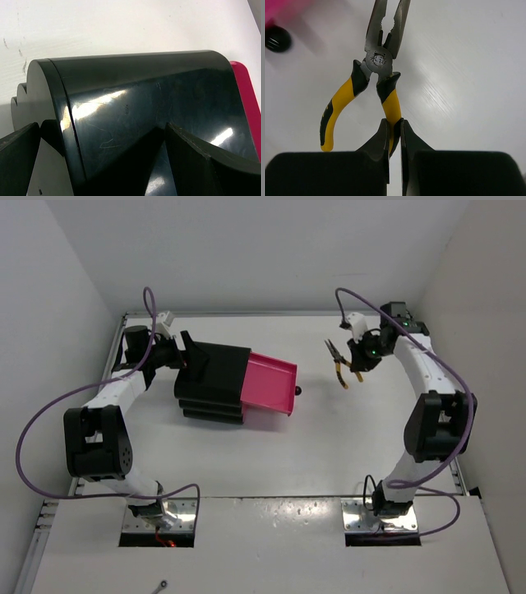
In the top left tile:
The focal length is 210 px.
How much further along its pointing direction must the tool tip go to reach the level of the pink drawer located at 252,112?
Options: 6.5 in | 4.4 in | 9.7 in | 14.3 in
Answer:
4.4 in
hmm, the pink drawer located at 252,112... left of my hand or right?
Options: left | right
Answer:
right
